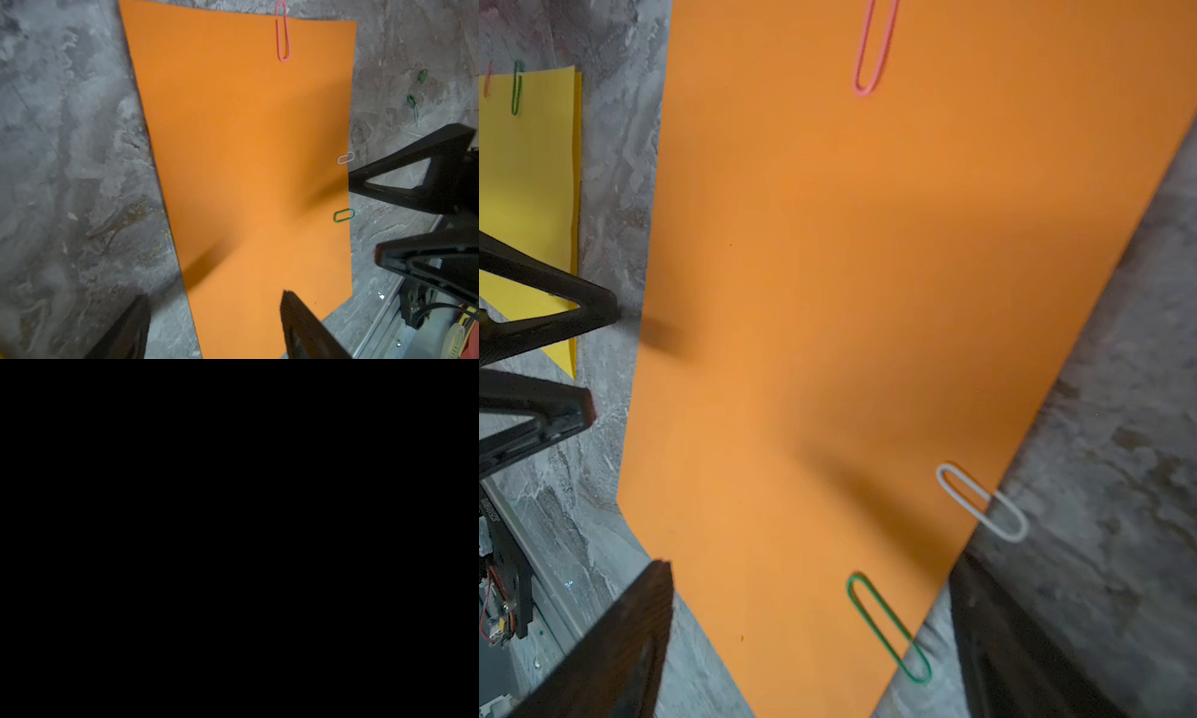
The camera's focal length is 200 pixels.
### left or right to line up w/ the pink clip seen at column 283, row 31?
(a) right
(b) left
a

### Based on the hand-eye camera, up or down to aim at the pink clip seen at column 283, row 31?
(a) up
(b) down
a

